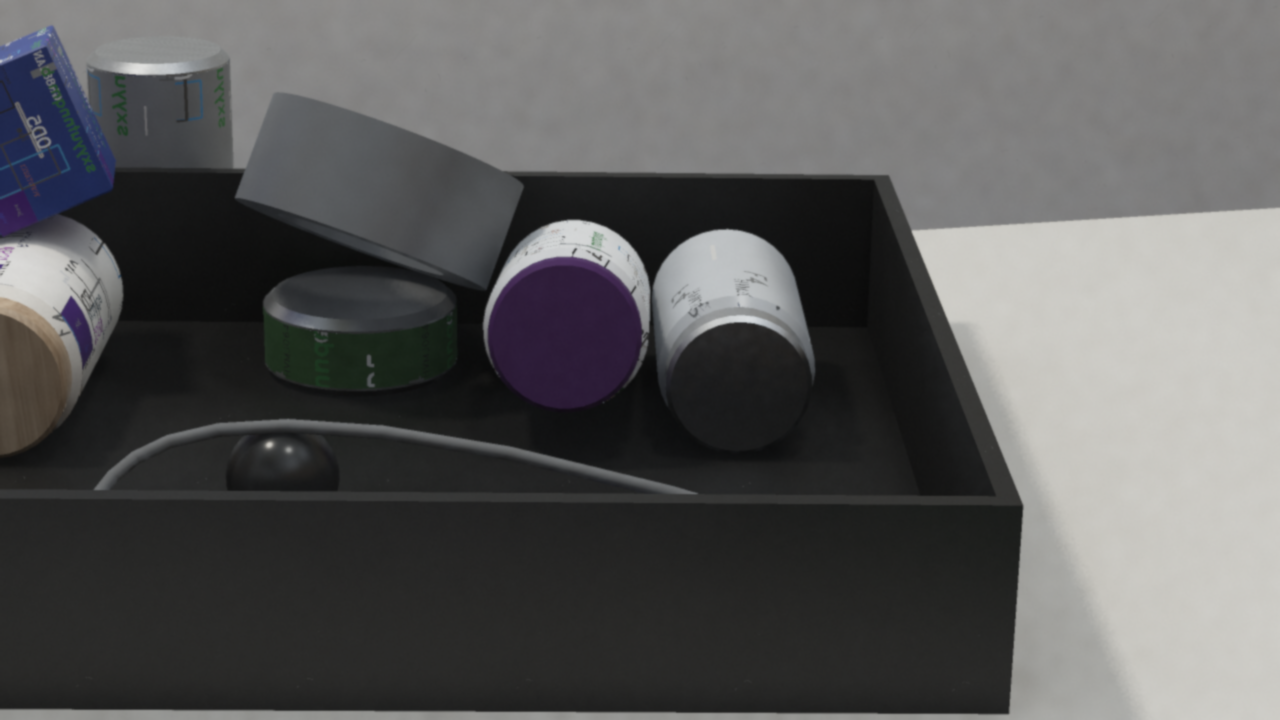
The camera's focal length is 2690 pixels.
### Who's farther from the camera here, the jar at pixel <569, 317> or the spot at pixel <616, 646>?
jar at pixel <569, 317>

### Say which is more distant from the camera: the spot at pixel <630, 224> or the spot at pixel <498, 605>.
spot at pixel <630, 224>

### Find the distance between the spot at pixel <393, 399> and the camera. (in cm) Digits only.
116

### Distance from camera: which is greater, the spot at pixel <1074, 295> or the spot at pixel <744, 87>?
spot at pixel <744, 87>

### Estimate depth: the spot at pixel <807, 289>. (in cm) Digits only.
126

